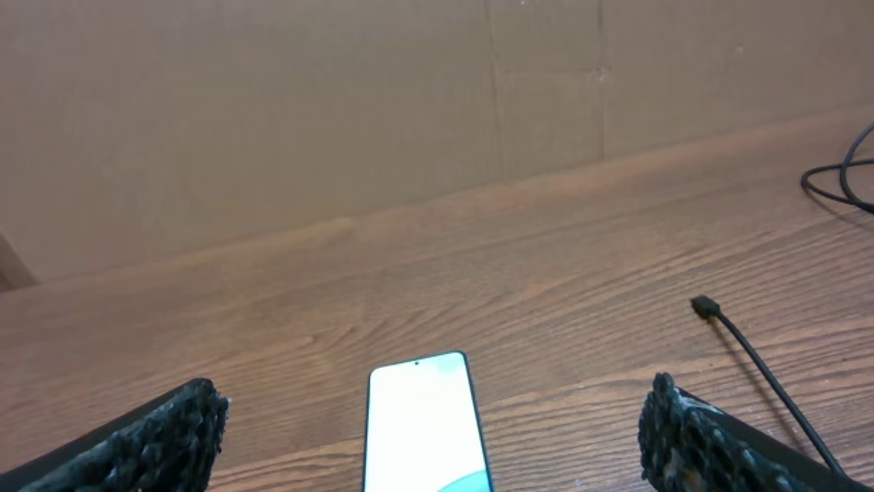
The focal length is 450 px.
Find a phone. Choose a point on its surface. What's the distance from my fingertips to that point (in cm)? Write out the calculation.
Where the fingertips would meet: at (433, 404), depth ~ 9.5 cm
Phone: at (424, 442), depth ~ 27.6 cm
Ahead = object depth - fingertip depth = 27.6 - 9.5 = 18.1 cm
Right of the fingertips ~ -0.8 cm
Down from the fingertips ~ 8.8 cm
Straight-line distance = sqrt(ahead**2 + right**2 + down**2) = sqrt(18.1**2 + (-0.8)**2 + 8.8**2) = 20.1 cm
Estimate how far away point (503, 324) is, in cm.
37.1
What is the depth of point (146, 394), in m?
0.374
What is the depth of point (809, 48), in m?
0.607
